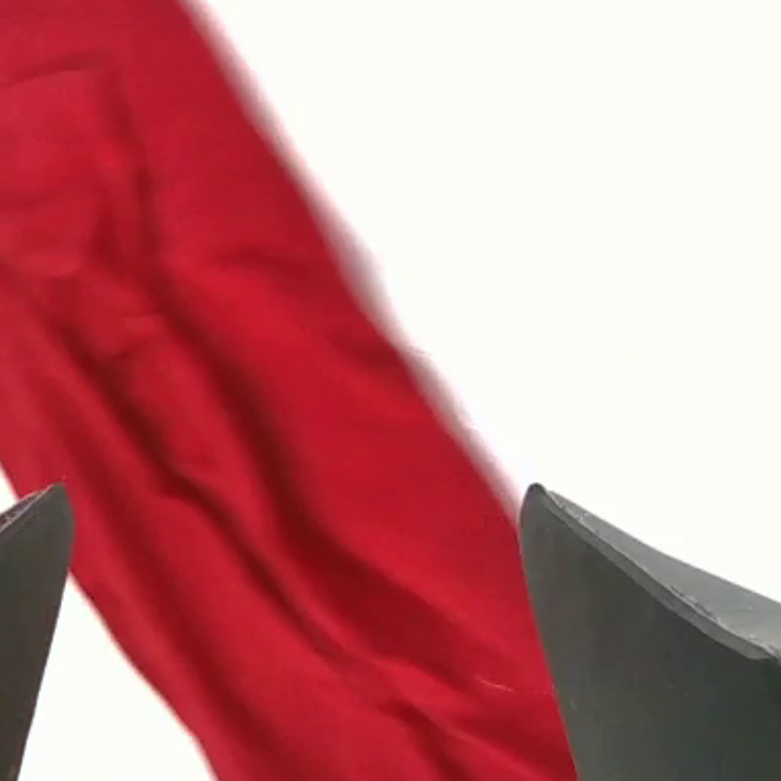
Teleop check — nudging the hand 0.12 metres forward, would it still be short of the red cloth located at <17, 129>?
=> yes
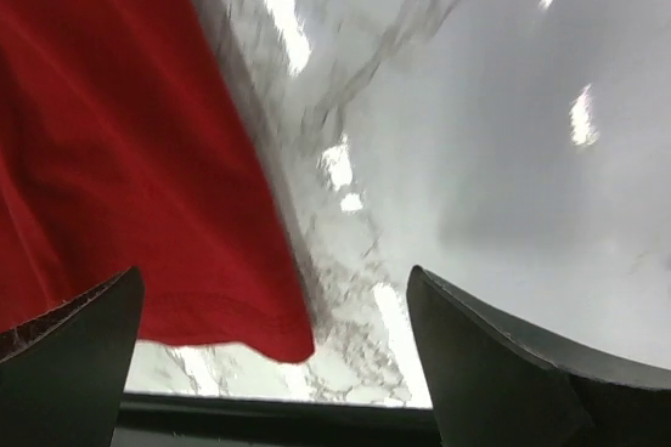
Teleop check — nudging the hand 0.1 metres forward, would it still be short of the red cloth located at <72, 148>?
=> no
